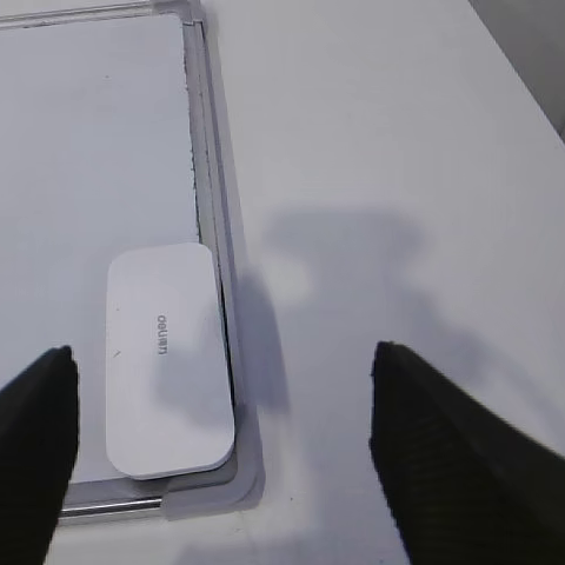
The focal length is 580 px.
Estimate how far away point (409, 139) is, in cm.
43.1
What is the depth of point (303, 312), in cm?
34.8
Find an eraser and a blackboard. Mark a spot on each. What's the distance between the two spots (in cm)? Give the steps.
Eraser: pixel (168, 360), depth ≈ 29.2 cm
Blackboard: pixel (24, 140), depth ≈ 44.5 cm
Offset in the image plane ≈ 19.1 cm
Depth offset = 44.5 - 29.2 = 15.3 cm
Total distance = √(offset in the image plane² + depth offset²) = √(19.1² + 15.3²) = 24.5 cm
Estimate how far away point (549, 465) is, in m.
0.08
